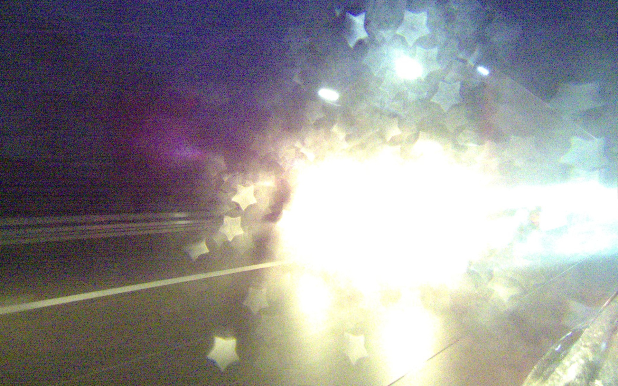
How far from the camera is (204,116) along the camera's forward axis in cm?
1281

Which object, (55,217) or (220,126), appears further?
(220,126)

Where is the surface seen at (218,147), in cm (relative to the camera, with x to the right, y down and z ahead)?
(-375, -173, 1380)

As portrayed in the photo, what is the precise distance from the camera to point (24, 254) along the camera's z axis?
21.7 feet

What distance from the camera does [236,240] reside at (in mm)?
9374

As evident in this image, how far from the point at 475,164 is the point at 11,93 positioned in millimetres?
13671

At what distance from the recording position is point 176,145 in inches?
480

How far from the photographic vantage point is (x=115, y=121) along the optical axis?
11762 mm

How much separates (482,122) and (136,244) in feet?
27.6

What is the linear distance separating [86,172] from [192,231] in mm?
4753

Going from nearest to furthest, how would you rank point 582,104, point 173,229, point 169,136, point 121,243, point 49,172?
point 121,243, point 173,229, point 49,172, point 169,136, point 582,104

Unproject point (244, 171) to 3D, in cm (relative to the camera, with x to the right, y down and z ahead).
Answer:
(-273, -75, 1435)

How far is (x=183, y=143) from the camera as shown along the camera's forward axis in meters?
12.5

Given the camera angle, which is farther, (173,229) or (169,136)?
(169,136)

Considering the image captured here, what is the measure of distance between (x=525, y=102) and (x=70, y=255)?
36.8ft

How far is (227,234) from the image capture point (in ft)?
31.4

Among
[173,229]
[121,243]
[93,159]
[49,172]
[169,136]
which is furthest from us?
[169,136]

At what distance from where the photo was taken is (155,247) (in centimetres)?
818

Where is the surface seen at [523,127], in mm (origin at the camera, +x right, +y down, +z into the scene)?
(5385, -1458, 7862)

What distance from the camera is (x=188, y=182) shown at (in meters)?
12.9

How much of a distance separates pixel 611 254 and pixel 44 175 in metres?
15.7

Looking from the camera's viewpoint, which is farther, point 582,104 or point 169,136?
point 582,104

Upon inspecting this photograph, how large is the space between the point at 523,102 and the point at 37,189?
49.2ft
